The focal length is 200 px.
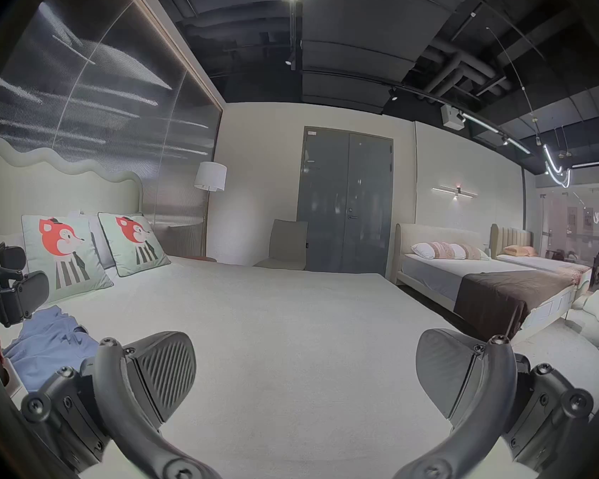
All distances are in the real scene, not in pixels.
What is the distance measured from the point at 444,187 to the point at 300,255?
9.343 feet

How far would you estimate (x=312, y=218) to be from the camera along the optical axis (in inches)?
115.04

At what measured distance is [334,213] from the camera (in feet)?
9.584

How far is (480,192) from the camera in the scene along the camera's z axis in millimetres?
2823

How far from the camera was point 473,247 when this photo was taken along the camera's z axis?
8.027 feet

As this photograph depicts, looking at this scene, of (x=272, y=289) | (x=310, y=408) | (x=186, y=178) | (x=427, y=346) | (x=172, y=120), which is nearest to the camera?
(x=427, y=346)

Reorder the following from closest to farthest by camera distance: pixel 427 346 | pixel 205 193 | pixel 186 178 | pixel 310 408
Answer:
pixel 427 346 < pixel 310 408 < pixel 186 178 < pixel 205 193

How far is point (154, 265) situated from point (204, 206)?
195.7 centimetres

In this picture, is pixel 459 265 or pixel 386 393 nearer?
pixel 386 393

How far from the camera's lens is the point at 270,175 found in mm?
2857

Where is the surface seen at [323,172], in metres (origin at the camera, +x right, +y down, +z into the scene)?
(0.347, -0.996, 2.868)

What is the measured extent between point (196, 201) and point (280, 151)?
4.644 feet

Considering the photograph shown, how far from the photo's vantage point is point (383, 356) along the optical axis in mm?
440

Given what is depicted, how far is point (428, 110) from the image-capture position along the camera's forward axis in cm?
275.7

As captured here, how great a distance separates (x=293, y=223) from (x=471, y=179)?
11.643ft

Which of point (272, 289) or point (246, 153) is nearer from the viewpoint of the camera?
point (272, 289)

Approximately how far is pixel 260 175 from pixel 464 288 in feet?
9.446

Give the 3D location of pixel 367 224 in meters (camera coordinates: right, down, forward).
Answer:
(1.026, -0.221, 2.939)

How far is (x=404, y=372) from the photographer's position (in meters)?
0.366

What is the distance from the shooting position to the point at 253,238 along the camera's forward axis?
2.900 meters

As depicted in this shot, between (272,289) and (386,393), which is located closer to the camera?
(386,393)

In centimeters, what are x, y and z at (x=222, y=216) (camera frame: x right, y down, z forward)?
(-114.2, -34.0, 286.0)

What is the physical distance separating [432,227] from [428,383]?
3.348 meters
